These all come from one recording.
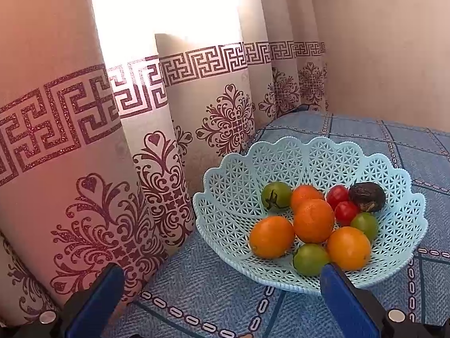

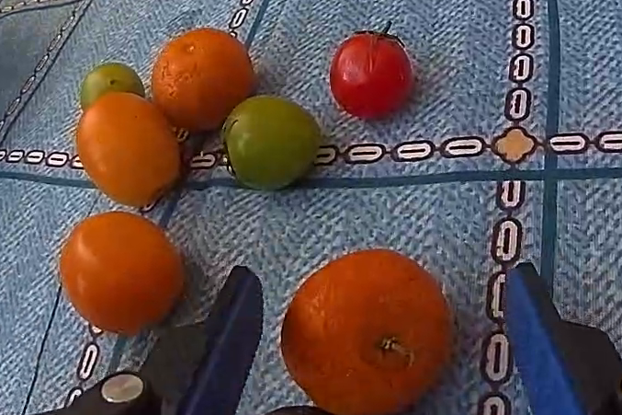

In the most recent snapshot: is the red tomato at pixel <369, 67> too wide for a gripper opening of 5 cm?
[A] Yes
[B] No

B

